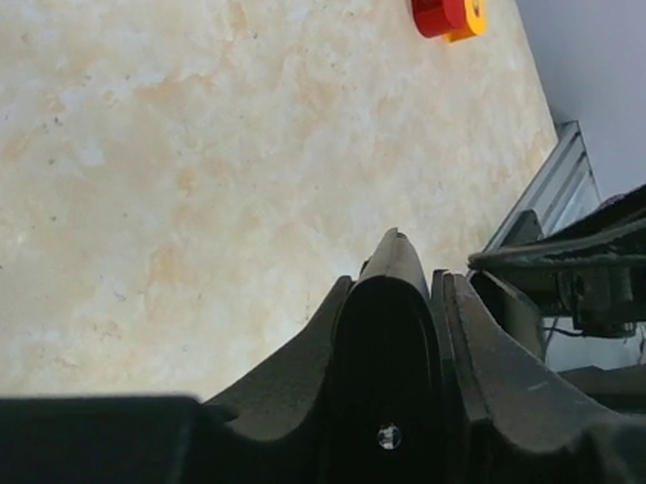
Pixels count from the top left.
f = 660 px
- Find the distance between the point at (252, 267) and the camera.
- 15.8 inches
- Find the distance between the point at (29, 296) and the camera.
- 12.0 inches
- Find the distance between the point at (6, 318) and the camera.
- 11.7 inches
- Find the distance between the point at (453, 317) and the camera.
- 4.6 inches
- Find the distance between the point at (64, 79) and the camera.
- 12.7 inches
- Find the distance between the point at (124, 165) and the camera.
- 13.5 inches
